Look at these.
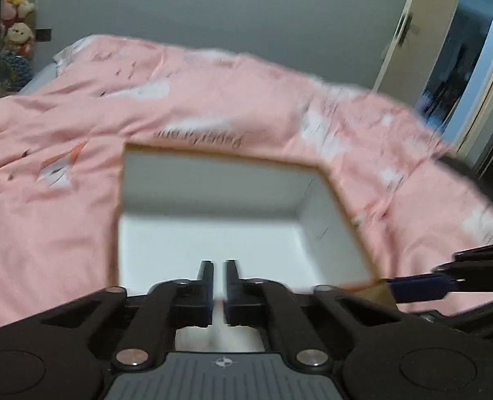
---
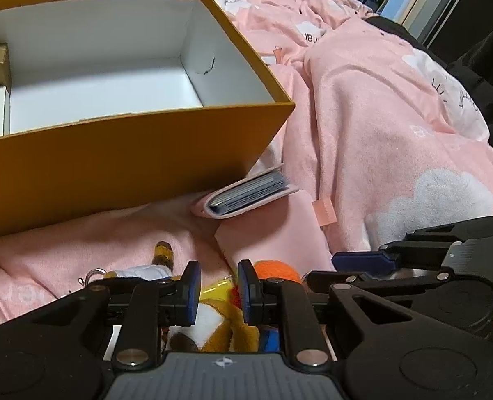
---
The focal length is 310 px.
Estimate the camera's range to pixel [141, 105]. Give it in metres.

Roughly 0.33 m from the viewpoint.

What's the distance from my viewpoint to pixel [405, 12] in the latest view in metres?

It's 2.59 m away.

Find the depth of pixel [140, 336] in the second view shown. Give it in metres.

0.07 m.

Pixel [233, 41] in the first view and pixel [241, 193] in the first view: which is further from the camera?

It's pixel [233, 41] in the first view.

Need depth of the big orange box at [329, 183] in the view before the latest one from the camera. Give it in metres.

I'd say 0.45 m.

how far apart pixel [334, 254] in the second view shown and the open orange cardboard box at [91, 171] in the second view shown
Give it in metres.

0.20 m

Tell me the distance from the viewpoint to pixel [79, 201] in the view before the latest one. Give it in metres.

0.38 m, roughly.

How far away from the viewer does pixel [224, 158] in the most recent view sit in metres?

The camera is 0.26 m from pixel [224, 158] in the most recent view.

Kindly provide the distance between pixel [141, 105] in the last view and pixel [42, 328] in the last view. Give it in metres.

0.31 m or so.

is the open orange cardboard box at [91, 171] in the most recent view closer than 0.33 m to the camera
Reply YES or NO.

YES.

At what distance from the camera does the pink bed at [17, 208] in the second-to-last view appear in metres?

The depth is 0.33 m.

